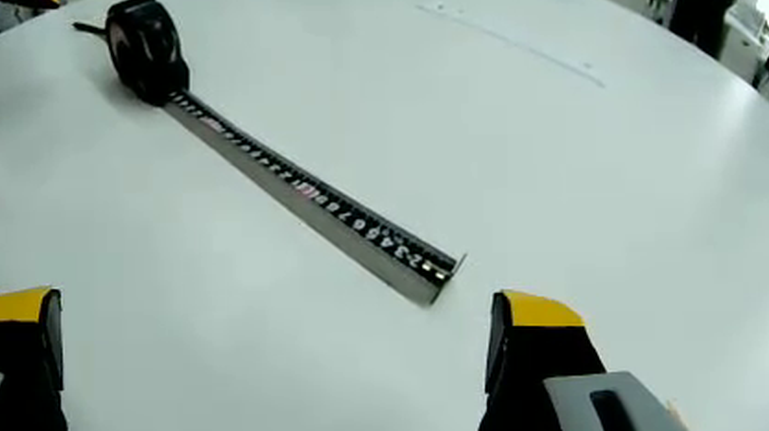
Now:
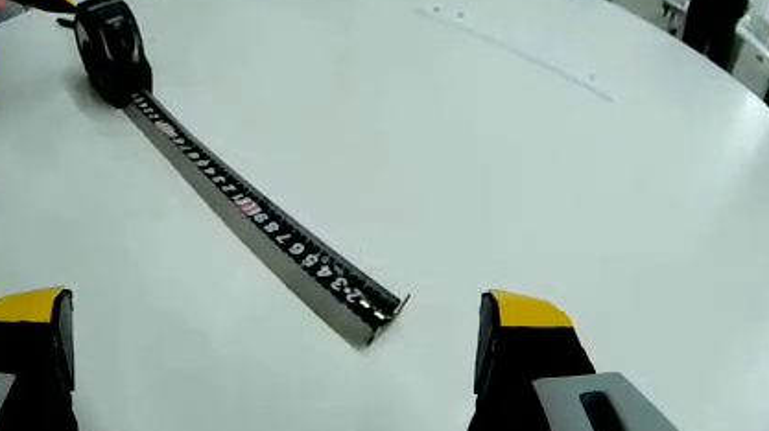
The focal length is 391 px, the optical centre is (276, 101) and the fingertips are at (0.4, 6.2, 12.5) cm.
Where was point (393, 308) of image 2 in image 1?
[451, 268]
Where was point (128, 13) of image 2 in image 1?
[165, 15]
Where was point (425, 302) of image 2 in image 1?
[474, 264]
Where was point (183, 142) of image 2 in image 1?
[232, 136]
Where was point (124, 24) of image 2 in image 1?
[164, 25]
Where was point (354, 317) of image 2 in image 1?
[418, 280]
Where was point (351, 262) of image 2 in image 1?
[408, 231]
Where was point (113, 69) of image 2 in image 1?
[150, 68]
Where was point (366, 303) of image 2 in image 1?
[428, 266]
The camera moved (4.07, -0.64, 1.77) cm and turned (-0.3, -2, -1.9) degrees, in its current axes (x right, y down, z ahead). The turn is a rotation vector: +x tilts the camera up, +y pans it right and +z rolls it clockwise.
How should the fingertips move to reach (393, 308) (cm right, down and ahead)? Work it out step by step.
In image 1: (451, 268)
Lens distortion: too large to triangulate
Depth by eye ~ 16.0 cm
Right of the camera ~ 5.5 cm
Down from the camera ~ 9.8 cm
From the fingertips = (right, down, depth) - fingertips = (5.5, 9.8, 16.0) - (0.4, 6.2, 12.5) = (5.1, 3.6, 3.5) cm
Would the fingertips close on that exact spot? no
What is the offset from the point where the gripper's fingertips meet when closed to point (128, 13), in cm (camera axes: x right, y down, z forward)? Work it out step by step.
In image 1: (165, 15)
Lens distortion: too large to triangulate
Depth by eye ~ 29.6 cm
Right of the camera ~ -12.0 cm
Down from the camera ~ -7.1 cm
From the fingertips = (right, down, depth) - fingertips = (-12.0, -7.1, 29.6) - (0.4, 6.2, 12.5) = (-12.4, -13.3, 17.1) cm
Would the fingertips close on that exact spot? no
